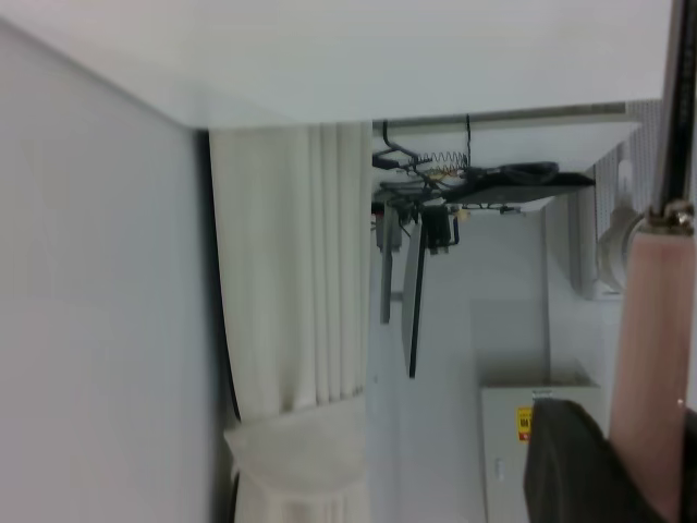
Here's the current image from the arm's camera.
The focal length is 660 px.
From where the picture was taken, the point at (616, 130) is about 116.7 cm away.
Seen from the camera, of the point at (243, 244) and the point at (225, 25) the further one is the point at (243, 244).
The camera sees the point at (267, 281) at a depth of 72.6 cm.
The estimated depth of the point at (227, 207) from the camera is 73.0 cm.
Looking through the camera, the point at (426, 102) is about 62.9 cm away.
As the crow flies, the point at (267, 281) to the point at (225, 25) is 32.9 cm.
